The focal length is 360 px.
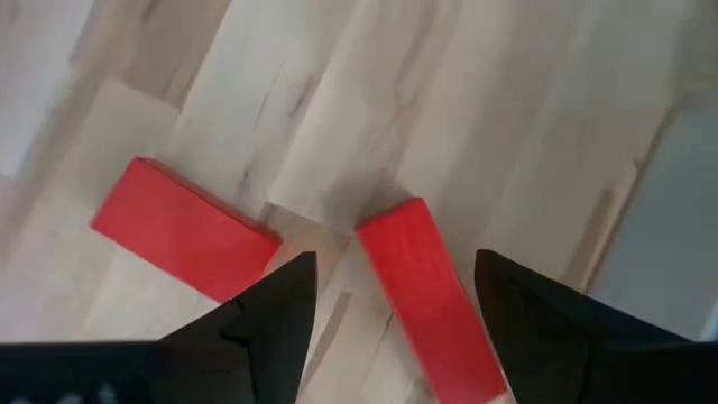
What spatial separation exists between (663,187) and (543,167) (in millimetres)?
65

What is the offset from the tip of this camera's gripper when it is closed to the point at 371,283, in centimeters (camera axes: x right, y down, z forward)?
(-0.8, 1.7, 5.1)

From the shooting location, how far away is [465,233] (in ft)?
0.538

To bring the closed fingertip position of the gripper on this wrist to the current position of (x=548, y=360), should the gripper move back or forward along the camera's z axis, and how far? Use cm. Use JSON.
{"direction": "back", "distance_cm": 3.8}

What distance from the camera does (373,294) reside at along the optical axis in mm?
160

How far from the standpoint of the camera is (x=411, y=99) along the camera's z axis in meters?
0.156

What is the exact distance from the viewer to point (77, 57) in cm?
13.8

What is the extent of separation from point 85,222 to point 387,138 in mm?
126

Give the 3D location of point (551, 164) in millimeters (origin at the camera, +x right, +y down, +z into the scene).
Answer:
(86, -18, 167)

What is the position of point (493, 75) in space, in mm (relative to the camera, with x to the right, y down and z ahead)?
(56, -56, 160)

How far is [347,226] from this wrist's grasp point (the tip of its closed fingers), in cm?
5.1

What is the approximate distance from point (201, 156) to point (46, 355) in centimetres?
12.2

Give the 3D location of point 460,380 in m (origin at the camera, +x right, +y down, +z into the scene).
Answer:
(0.039, 0.073, 0.148)

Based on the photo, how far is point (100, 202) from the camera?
142 mm

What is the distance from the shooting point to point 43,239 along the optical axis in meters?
0.140

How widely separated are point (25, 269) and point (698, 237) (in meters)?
0.300

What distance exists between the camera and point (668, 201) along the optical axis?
17.7cm

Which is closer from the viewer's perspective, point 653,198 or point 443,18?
point 443,18

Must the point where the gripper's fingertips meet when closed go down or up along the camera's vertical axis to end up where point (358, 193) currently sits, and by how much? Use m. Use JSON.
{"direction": "up", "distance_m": 0.022}

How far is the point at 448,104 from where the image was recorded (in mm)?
159

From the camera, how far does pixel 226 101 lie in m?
0.146

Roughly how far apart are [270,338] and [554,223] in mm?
149

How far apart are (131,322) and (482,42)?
0.190m

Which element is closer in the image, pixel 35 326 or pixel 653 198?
pixel 35 326

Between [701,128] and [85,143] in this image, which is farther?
[701,128]
